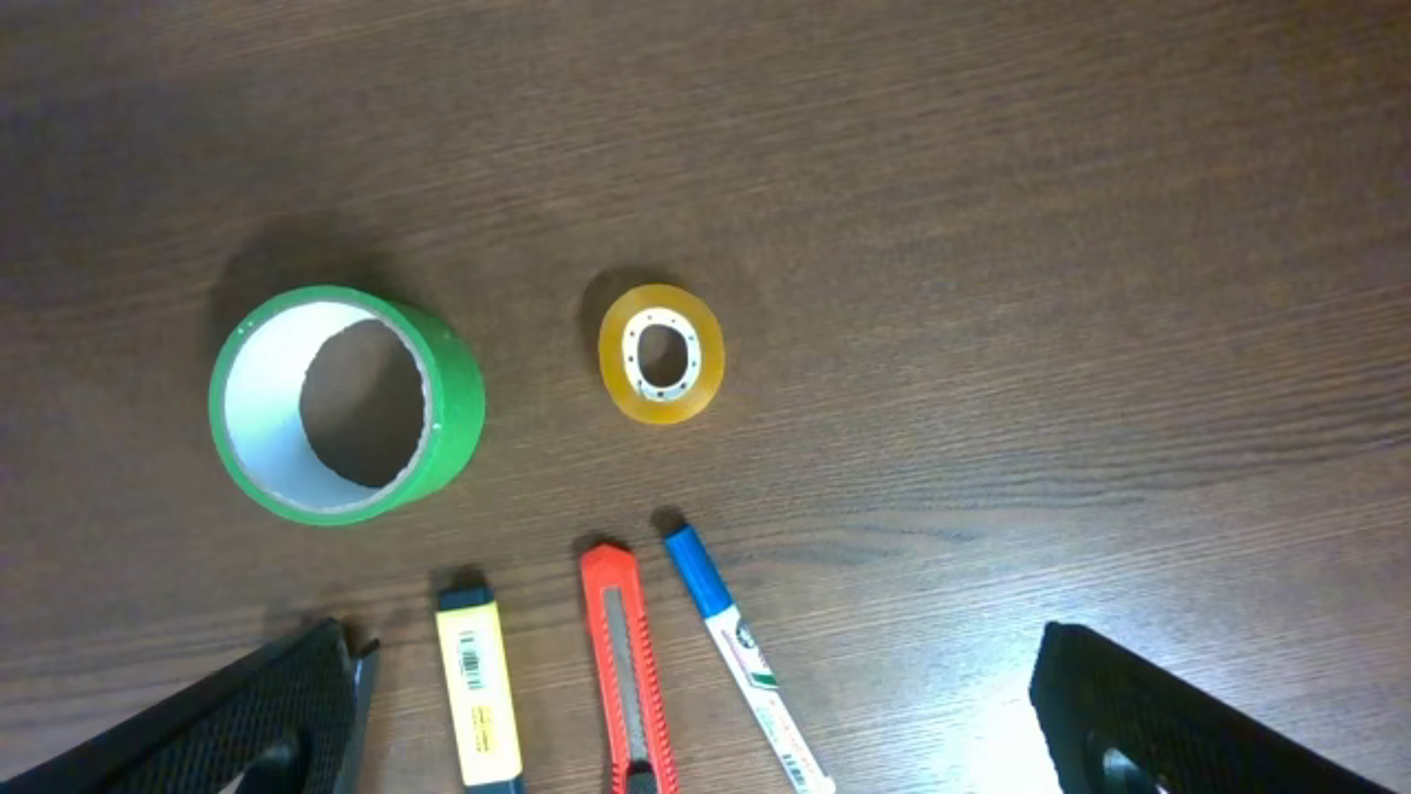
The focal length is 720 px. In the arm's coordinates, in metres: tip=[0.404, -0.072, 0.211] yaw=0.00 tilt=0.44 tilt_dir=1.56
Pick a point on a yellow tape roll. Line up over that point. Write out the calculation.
Yellow tape roll: at (653, 305)
Where the gripper would land: (698, 478)
Offset right in the picture ≈ -0.019 m
Offset up in the picture ≈ 0.073 m
Picture right, in the arm's axes = (cos(yaw), sin(yaw)) = (cos(0.00), sin(0.00)) = (1.000, 0.000)
Picture up, in the arm's axes = (-sin(yaw), cos(yaw)) = (0.000, 1.000)
Move = offset right * picture right + offset up * picture up = -0.019 * (1.000, 0.000) + 0.073 * (0.000, 1.000) = (-0.019, 0.073) m
New position = tip + move = (0.404, -0.072) + (-0.019, 0.073) = (0.385, 0.001) m
Length of the move = sqrt((-0.019)^2 + 0.073^2) = 0.075 m
Lined up before the move (within 0.02 m)? 0.075 >= 0.02, so no
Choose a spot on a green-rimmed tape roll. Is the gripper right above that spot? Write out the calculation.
Green-rimmed tape roll: at (276, 470)
Where the gripper would land: (698, 478)
Offset right in the picture ≈ -0.166 m
Offset up in the picture ≈ 0.006 m
Picture right, in the arm's axes = (cos(yaw), sin(yaw)) = (cos(0.00), sin(0.00)) = (1.000, 0.000)
Picture up, in the arm's axes = (-sin(yaw), cos(yaw)) = (0.000, 1.000)
Move = offset right * picture right + offset up * picture up = -0.166 * (1.000, 0.000) + 0.006 * (0.000, 1.000) = (-0.166, 0.006) m
New position = tip + move = (0.404, -0.072) + (-0.166, 0.006) = (0.238, -0.066) m
Length of the move = sqrt((-0.166)^2 + 0.006^2) = 0.166 m
Lined up (within 0.02 m)? 0.166 >= 0.02, so no
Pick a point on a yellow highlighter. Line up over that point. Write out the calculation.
Yellow highlighter: at (468, 616)
Where the gripper would land: (698, 478)
Offset right in the picture ≈ -0.097 m
Offset up in the picture ≈ -0.057 m
Picture right, in the arm's axes = (cos(yaw), sin(yaw)) = (cos(0.00), sin(0.00)) = (1.000, 0.000)
Picture up, in the arm's axes = (-sin(yaw), cos(yaw)) = (0.000, 1.000)
Move = offset right * picture right + offset up * picture up = -0.097 * (1.000, 0.000) + (-0.057) * (0.000, 1.000) = (-0.097, -0.057) m
New position = tip + move = (0.404, -0.072) + (-0.097, -0.057) = (0.307, -0.129) m
Length of the move = sqrt((-0.097)^2 + (-0.057)^2) = 0.113 m
Lined up before the move (within 0.02 m)? 0.113 >= 0.02, so no
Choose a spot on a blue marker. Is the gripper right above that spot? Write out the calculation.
Blue marker: at (728, 629)
Where the gripper would land: (698, 478)
Offset right in the picture ≈ 0.012 m
Offset up in the picture ≈ -0.062 m
Picture right, in the arm's axes = (cos(yaw), sin(yaw)) = (cos(0.00), sin(0.00)) = (1.000, 0.000)
Picture up, in the arm's axes = (-sin(yaw), cos(yaw)) = (0.000, 1.000)
Move = offset right * picture right + offset up * picture up = 0.012 * (1.000, 0.000) + (-0.062) * (0.000, 1.000) = (0.012, -0.062) m
New position = tip + move = (0.404, -0.072) + (0.012, -0.062) = (0.416, -0.134) m
Length of the move = sqrt(0.012^2 + (-0.062)^2) = 0.063 m
Lined up (within 0.02 m)? 0.063 >= 0.02, so no
